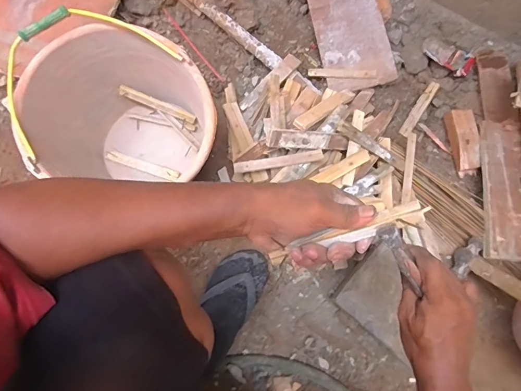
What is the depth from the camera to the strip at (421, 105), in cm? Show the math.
Opposite edges: (436, 82), (402, 135)
Real size across the line of sight ≈ 14.8 cm
Apparent size = √((436 − 402)² + (135 − 82)²) = 63 px
Focal length ≈ 360 px
Distance from the camera = focal length × real size / apparent size = 360 × 14.8 / 63 = 84.6 cm
